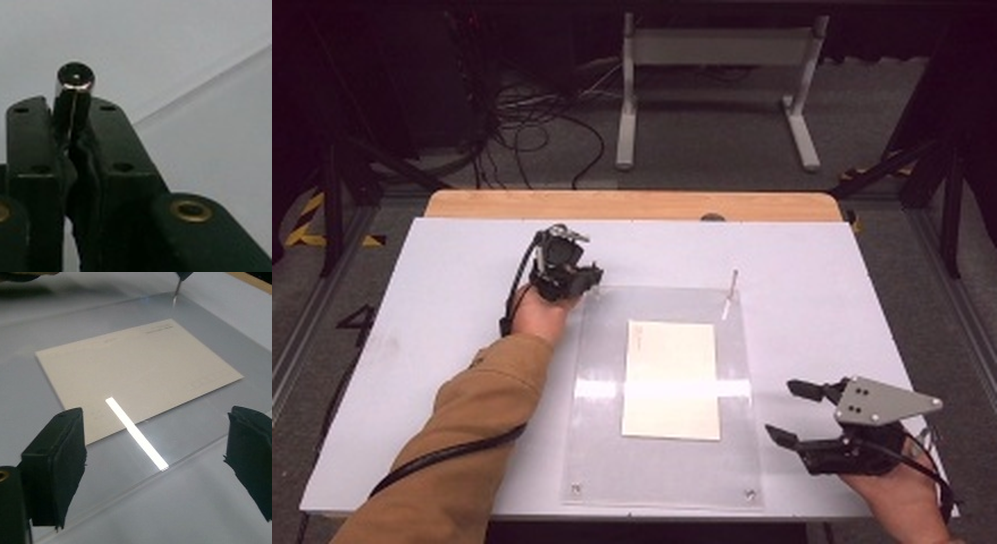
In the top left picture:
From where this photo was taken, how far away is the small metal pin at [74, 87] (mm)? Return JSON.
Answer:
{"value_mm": 93}
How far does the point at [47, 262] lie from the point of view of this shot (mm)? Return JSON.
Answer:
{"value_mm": 81}
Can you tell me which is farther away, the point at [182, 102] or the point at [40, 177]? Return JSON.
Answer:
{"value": "point at [182, 102]"}
